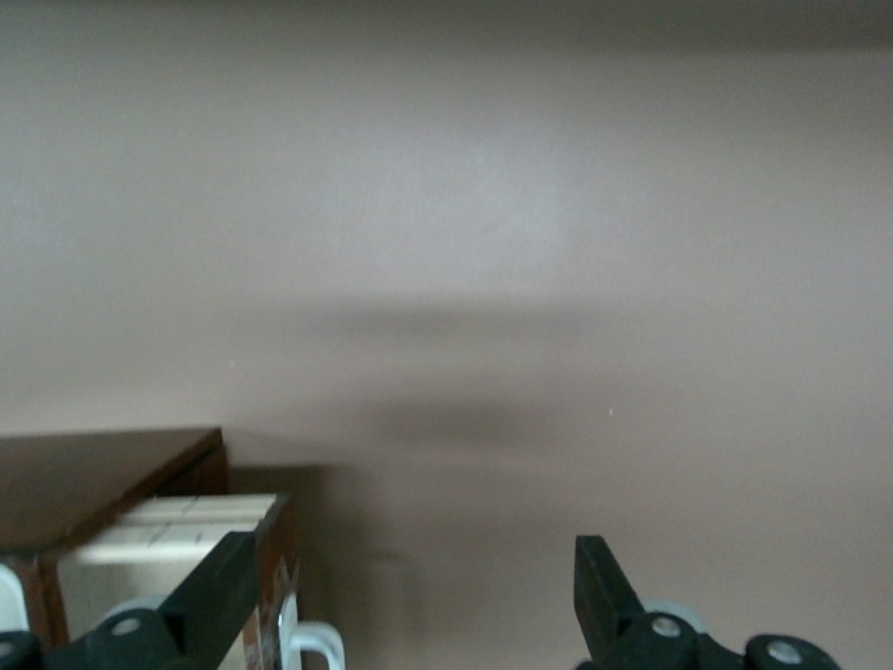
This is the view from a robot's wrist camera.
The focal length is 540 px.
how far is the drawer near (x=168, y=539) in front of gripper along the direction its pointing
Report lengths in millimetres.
Counting only the direction the gripper points, the drawer near (x=168, y=539) is ahead of the jaw tips by 146 mm.
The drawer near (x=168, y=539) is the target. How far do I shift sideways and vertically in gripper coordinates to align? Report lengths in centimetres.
In the end effector's frame, pointing the fingers straight at the drawer near (x=168, y=539) calls for a shift of 15.6 cm left and 9.0 cm down.
